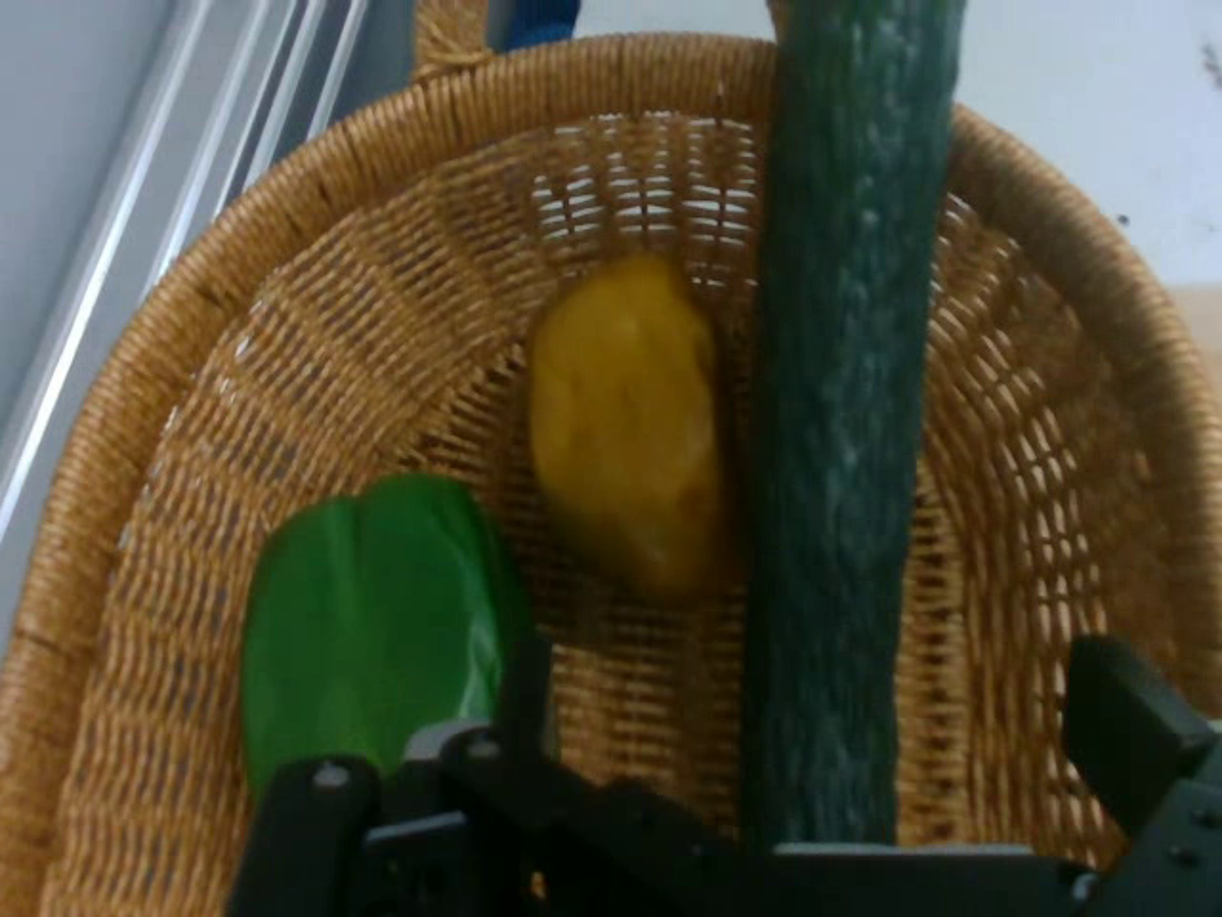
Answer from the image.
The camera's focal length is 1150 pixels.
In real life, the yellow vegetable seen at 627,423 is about 88 mm long.
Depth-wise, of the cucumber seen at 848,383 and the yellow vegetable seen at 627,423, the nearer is the cucumber.
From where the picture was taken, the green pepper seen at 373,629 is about 258 mm away.
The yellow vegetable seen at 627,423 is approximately 48 mm in width.
